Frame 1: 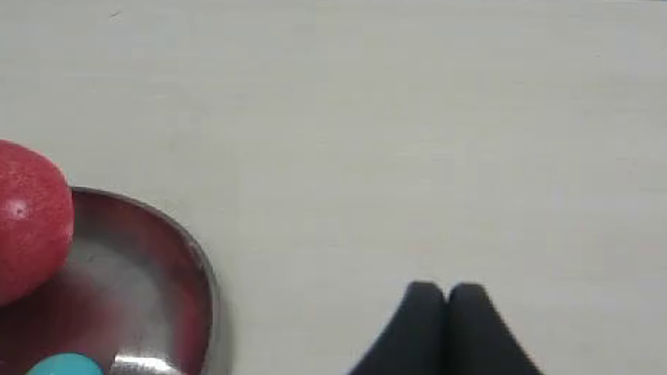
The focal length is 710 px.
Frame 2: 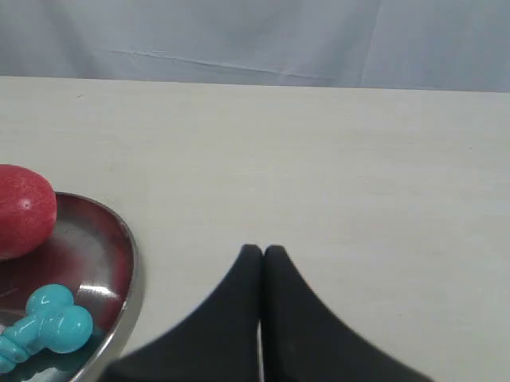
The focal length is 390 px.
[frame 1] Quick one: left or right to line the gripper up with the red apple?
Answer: Left.
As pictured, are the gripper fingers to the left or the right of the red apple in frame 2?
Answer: Right.
